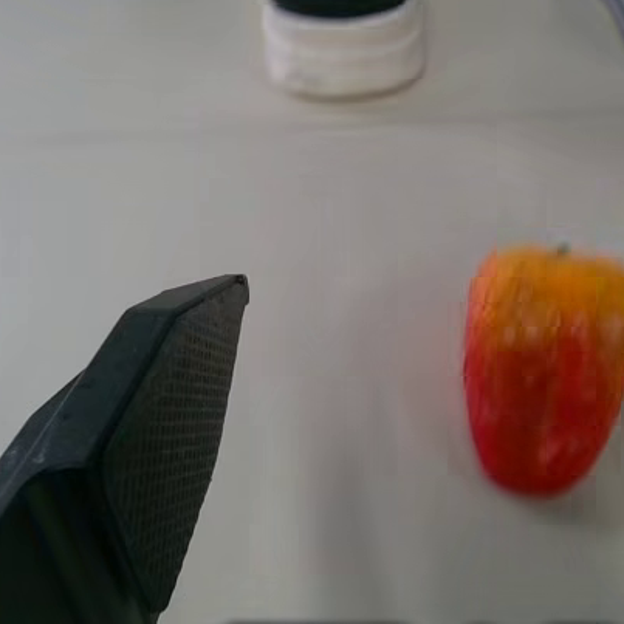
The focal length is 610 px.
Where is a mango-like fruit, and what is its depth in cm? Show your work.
Pixel: (552, 366)
Edges: (540, 498), (561, 248)
Size in the image = sqrt((561 - 540)^2 + (498 - 248)^2) = 251 px
Physical size: about 6.9 cm
Distance from the camera = focal length * physical size / size in the image = 610 * 6.9 / 251 = 16.8 cm
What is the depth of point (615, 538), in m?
0.155
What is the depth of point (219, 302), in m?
0.090
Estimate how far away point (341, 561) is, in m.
0.154
